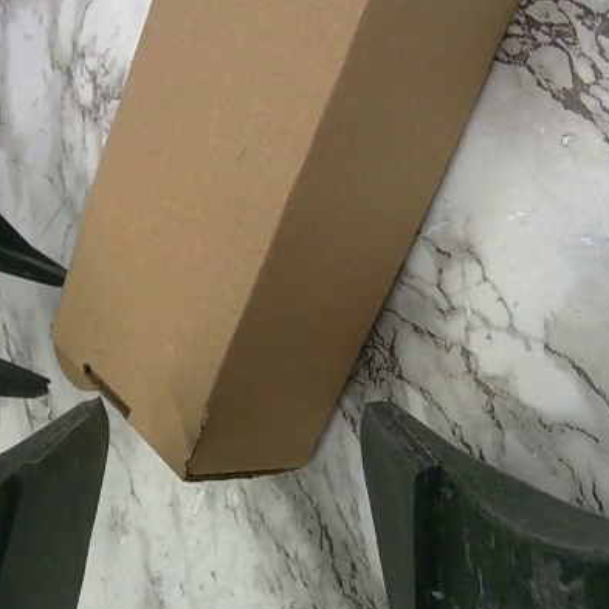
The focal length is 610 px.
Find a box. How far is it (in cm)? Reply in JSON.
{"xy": [298, 101], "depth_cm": 14.5}
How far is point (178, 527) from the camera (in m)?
0.243
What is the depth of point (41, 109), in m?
0.360
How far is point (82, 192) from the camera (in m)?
0.317
